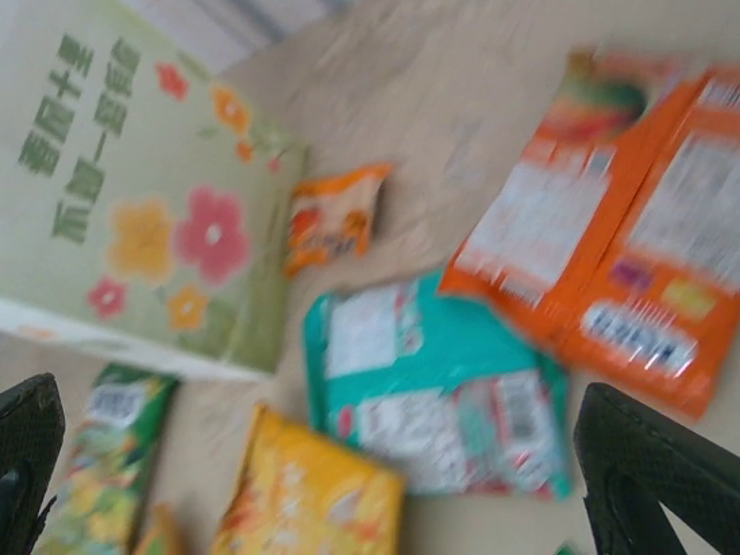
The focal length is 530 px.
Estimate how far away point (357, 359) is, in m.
0.327
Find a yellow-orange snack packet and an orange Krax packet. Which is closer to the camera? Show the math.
Yellow-orange snack packet: at (308, 494), depth ~ 30.9 cm
Orange Krax packet: at (530, 257), depth ~ 27.9 cm
Compare the depths: 27.9 < 30.9
Closer to the camera: orange Krax packet
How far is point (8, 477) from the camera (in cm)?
8.5
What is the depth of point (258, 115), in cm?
42.4
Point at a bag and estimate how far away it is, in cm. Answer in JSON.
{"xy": [89, 193], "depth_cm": 29.3}
